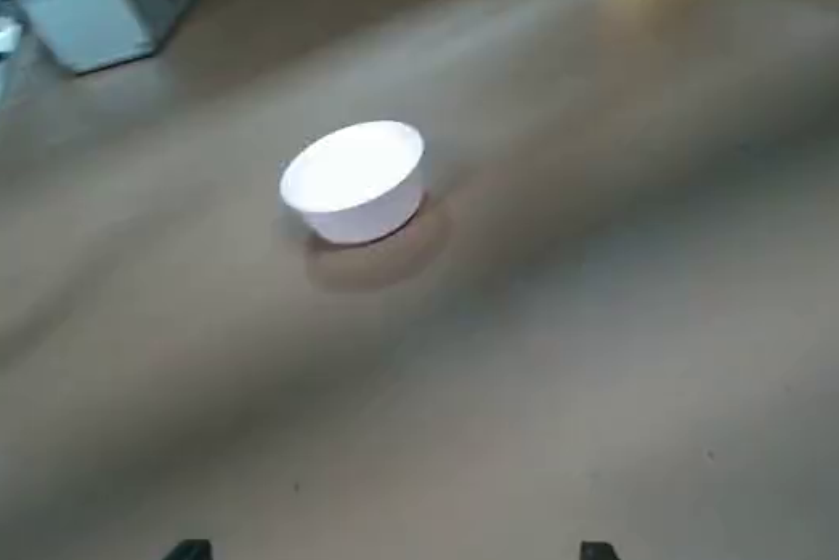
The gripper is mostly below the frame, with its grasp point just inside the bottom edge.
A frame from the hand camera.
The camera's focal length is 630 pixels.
- Can you tell me the distance from the gripper's fingers to the bowl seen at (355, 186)? Measure in meters. A rough figure will do. Use a full sentence.
- The bowl is located 0.40 m from the end effector's fingertips.
